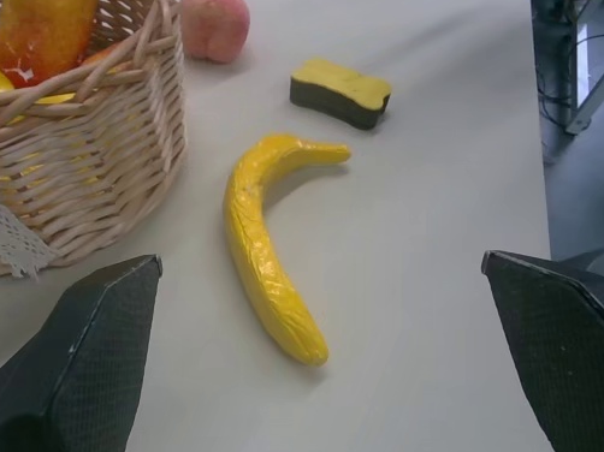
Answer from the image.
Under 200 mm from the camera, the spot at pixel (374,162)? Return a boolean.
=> false
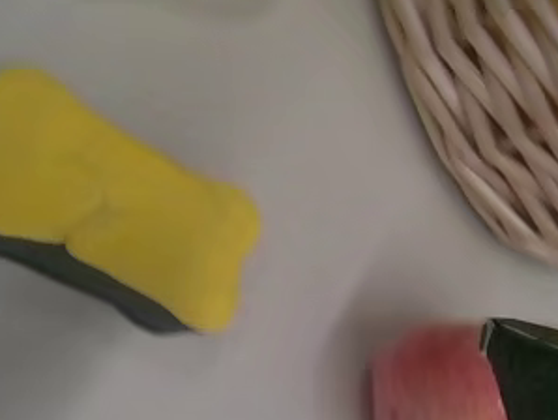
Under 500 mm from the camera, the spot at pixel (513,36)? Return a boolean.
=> true
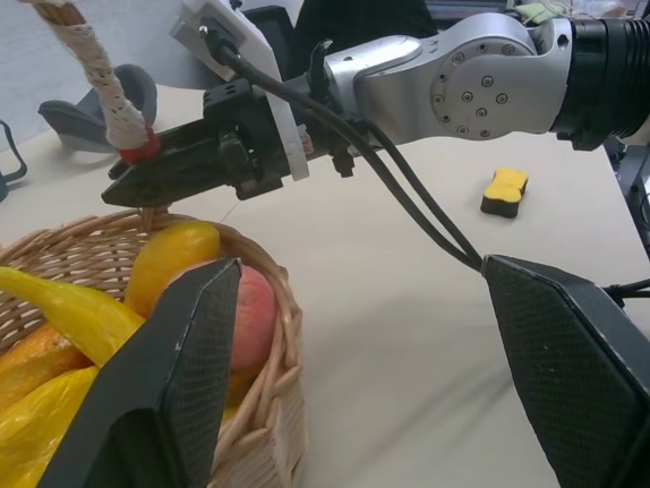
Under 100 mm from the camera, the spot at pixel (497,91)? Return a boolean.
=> false
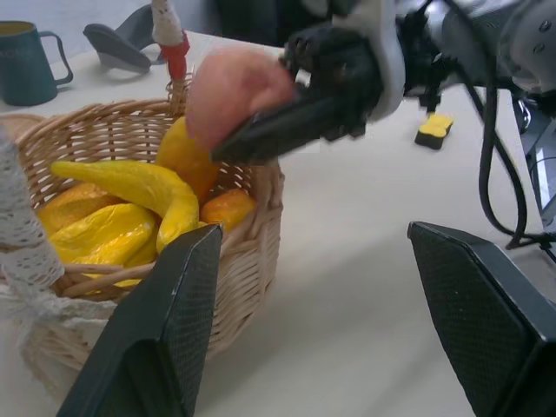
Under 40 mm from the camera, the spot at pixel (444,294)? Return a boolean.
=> false
